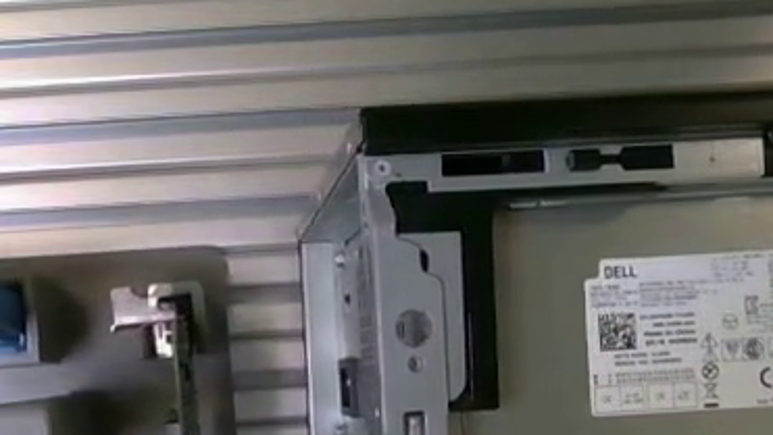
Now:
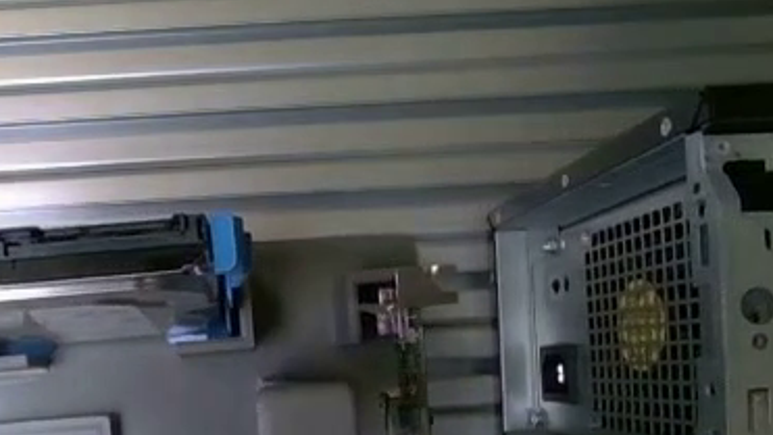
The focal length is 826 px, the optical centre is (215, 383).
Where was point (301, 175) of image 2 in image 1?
[109, 189]
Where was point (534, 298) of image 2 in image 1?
[337, 310]
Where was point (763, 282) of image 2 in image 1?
[418, 304]
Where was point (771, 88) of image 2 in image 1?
[431, 109]
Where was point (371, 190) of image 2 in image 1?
[180, 203]
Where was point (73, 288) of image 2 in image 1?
out of view
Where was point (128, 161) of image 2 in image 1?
out of view
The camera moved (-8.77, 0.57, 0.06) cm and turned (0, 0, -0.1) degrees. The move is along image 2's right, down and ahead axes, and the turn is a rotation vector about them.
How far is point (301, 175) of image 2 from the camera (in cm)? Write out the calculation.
In image 1: (109, 189)
Lens distortion: small
With the camera's turn undone = (109, 189) rotated by (0, 0, 0.1) degrees = (109, 189)
Parallax in x = 109 − 301 = -192 px
Pixels from centre = 109 − 215 = -106 px
Depth = (focal length × move right − pixels from centre × move ahead) ÷ parallax = (826 × (-8.77) − (-106) × 0.06) ÷ (-192) = (-7244.02 − (-6.36)) ÷ (-192) = -7237.66 ÷ (-192) = 37.7 cm
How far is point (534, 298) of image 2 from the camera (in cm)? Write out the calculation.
In image 1: (337, 310)
Lens distortion: small
With the camera's turn undone = (337, 310) rotated by (0, 0, 0.1) degrees = (337, 310)
Parallax in x = 337 − 534 = -197 px
Pixels from centre = 337 − 215 = 122 px
Depth = (focal length × move right − pixels from centre × move ahead) ÷ parallax = (826 × (-8.77) − 122 × 0.06) ÷ (-197) = (-7244.02 − 7.32) ÷ (-197) = -7251.34 ÷ (-197) = 36.8 cm
